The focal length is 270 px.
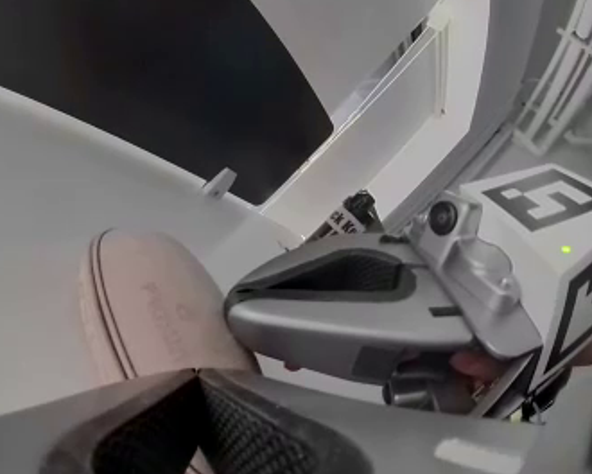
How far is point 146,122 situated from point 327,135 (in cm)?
37.8

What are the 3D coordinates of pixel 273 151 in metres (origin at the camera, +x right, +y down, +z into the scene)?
(-0.037, -0.160, 0.503)

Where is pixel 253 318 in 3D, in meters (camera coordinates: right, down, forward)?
(-0.017, 0.035, 0.114)

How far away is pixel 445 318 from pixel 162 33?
345 millimetres

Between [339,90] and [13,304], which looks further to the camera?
[339,90]

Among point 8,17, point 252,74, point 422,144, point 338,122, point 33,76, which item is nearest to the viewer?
point 8,17

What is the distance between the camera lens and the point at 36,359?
0.081 meters

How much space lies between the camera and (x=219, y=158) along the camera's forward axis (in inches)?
17.03

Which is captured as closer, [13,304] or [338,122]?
[13,304]

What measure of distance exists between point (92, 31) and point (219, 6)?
0.477ft

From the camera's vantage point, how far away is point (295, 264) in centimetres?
13.7

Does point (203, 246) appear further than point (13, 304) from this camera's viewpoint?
Yes

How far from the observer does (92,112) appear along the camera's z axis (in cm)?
23.9

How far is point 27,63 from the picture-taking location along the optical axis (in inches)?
6.02

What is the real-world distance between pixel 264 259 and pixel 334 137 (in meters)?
0.743

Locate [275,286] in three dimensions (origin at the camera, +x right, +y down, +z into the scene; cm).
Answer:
(-0.9, 2.3, 12.8)

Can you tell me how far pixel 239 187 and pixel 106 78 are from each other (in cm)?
32.2

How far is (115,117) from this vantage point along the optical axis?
10.42 inches

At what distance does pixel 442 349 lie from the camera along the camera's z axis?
109mm

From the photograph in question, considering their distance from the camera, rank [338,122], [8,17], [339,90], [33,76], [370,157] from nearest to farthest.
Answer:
1. [8,17]
2. [33,76]
3. [339,90]
4. [338,122]
5. [370,157]

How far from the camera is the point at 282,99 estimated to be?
42.1 centimetres

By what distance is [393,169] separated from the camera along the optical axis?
1.634m

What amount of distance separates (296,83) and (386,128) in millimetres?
990
